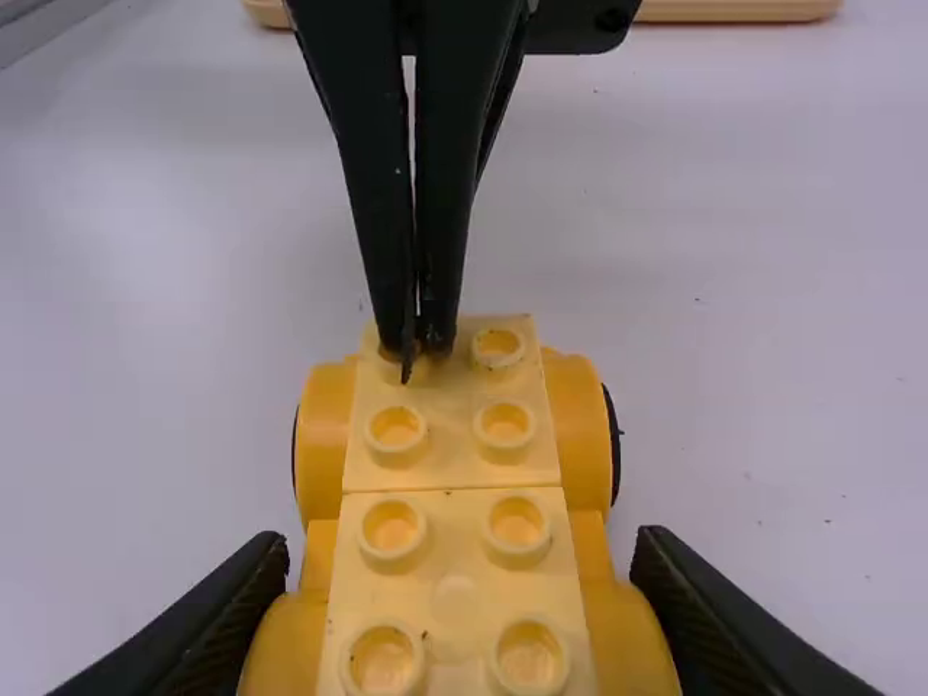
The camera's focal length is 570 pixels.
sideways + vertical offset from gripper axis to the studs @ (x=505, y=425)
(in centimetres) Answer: right 0.6, up 2.3
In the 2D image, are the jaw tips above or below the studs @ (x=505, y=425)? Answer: below
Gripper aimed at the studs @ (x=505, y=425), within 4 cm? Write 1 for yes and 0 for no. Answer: 1
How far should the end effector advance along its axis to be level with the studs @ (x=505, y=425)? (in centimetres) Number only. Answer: 0.6
